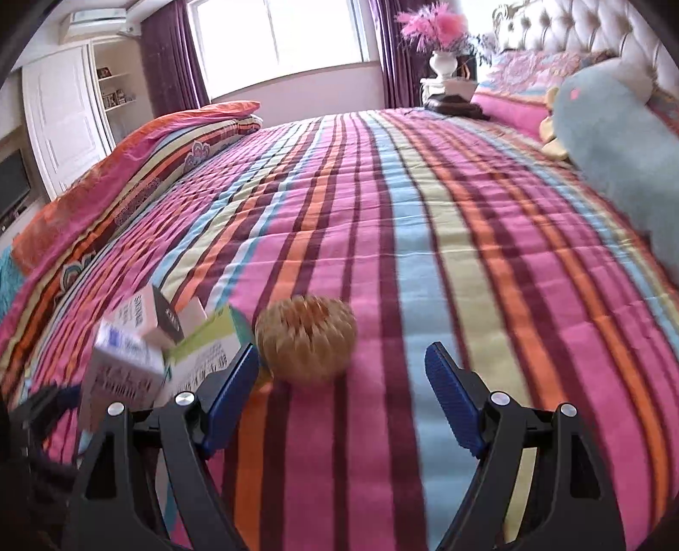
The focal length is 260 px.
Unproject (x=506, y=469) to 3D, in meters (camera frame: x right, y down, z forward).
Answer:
(0.040, 0.047, 0.041)

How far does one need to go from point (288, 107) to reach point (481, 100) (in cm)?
184.7

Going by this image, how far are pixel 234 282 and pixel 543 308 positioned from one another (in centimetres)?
25.2

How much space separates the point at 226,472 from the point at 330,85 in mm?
2532

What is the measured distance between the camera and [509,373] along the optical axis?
0.400 ft

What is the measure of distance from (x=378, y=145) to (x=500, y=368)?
1.558 feet

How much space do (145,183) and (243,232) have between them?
0.45 metres

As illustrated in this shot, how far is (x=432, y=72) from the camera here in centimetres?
152.8

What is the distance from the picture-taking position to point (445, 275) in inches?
7.45

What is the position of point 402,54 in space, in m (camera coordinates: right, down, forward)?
(0.493, -1.779, 1.517)

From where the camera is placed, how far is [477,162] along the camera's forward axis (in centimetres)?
36.2

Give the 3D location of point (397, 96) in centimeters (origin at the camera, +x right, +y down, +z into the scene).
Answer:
(47.5, -150.0, 178.8)

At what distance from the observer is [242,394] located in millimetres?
90

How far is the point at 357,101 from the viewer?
1.97 meters

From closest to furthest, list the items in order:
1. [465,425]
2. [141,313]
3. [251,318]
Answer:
[465,425]
[141,313]
[251,318]

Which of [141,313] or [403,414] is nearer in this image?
[403,414]

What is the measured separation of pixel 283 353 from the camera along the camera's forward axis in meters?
0.12

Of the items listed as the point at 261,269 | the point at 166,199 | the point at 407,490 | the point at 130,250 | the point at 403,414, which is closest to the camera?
the point at 407,490

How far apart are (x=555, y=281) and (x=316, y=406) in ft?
0.67

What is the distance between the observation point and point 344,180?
1.165ft

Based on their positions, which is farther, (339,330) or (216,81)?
(216,81)

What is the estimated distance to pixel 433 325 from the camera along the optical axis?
0.16 meters
